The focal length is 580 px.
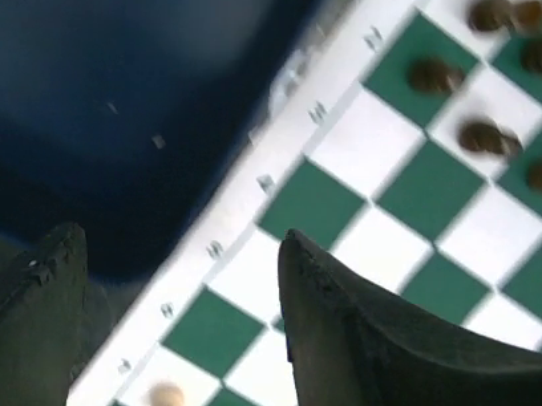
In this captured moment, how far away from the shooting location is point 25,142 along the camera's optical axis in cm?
22.9

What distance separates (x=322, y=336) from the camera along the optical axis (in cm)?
10.0

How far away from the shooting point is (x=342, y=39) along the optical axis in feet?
0.772

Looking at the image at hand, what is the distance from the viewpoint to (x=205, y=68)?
0.231 meters

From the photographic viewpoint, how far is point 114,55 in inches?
8.83

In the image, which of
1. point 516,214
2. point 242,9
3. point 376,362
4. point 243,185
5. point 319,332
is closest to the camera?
point 376,362

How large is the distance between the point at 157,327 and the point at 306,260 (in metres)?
0.164

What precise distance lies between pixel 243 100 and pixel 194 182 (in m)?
0.040

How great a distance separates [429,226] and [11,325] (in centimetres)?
21.3

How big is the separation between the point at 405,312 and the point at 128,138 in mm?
169

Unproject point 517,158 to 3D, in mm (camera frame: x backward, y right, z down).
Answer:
(-261, 104, -20)

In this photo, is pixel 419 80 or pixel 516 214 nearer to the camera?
pixel 419 80

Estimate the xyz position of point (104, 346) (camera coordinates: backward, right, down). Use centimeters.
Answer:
(-26.4, -7.8, 6.7)

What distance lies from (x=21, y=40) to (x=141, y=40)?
4.8cm

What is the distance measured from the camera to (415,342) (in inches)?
3.08

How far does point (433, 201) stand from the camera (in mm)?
262

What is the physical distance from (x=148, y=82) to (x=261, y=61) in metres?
0.047

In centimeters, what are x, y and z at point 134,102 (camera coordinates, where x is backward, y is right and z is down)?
(-23.1, -5.6, -4.2)

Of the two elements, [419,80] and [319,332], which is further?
[419,80]

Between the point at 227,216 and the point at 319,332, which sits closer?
the point at 319,332

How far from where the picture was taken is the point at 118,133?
0.234m

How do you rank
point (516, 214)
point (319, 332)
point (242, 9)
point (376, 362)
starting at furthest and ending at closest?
point (516, 214) → point (242, 9) → point (319, 332) → point (376, 362)

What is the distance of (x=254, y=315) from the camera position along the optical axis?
0.268 meters
